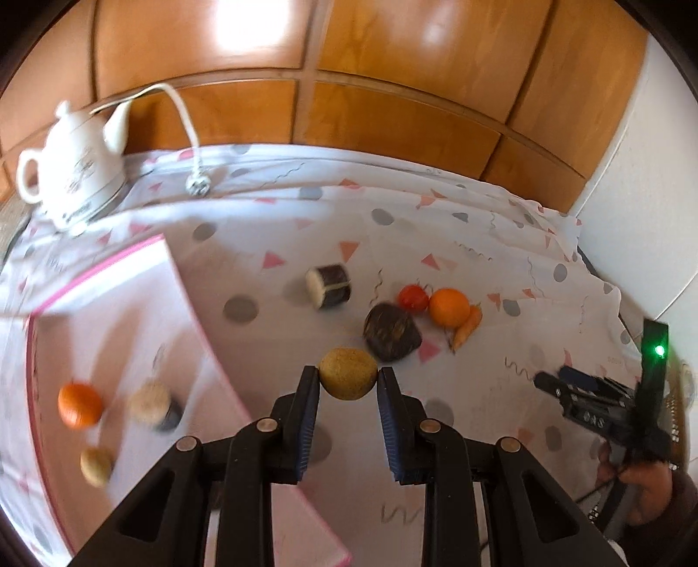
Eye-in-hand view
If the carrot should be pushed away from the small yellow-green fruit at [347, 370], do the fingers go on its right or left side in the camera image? left
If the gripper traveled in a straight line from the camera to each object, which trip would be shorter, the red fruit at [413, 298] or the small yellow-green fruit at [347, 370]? the small yellow-green fruit
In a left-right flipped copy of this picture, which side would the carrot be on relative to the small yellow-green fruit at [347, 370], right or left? left
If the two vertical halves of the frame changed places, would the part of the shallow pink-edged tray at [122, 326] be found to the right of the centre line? yes
